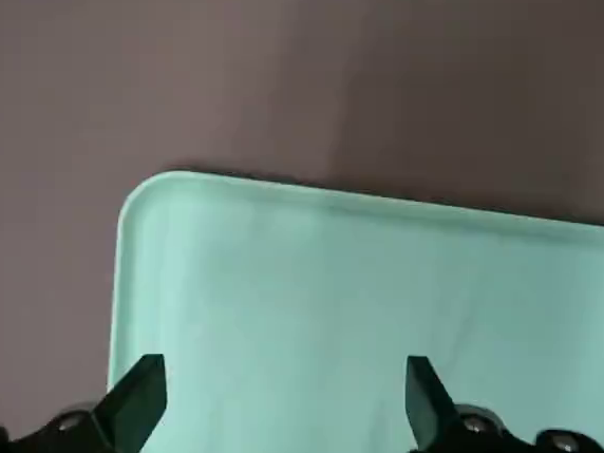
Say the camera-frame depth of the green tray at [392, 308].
23.1 centimeters
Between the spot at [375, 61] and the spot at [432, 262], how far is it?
11.3 centimeters
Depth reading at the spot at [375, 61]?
21.7 centimeters
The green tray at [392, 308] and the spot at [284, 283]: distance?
6.3 centimeters
